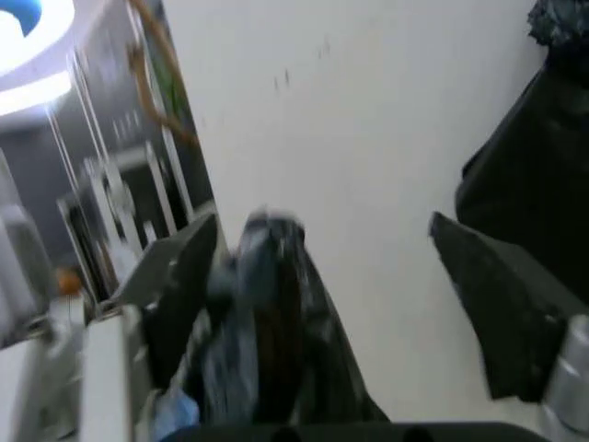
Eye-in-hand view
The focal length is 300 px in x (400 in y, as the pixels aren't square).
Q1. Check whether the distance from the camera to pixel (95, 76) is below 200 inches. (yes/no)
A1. Yes.

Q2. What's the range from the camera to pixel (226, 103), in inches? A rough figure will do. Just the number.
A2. 28

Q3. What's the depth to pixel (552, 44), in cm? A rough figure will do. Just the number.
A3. 34

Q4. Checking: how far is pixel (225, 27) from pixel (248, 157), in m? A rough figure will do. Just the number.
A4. 0.22

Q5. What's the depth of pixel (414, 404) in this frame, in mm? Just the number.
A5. 595

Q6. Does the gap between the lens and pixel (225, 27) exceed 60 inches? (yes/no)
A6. No.

